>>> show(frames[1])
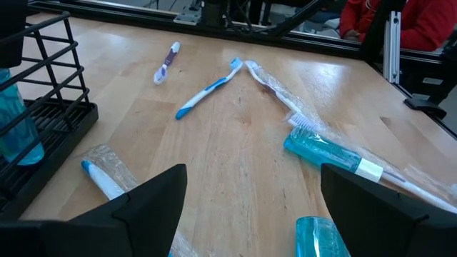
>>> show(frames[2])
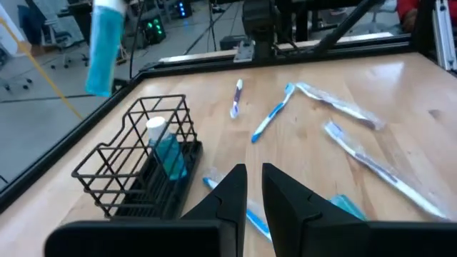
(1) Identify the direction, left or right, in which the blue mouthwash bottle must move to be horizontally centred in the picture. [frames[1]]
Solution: Left.
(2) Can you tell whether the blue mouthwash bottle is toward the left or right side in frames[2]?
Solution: Left.
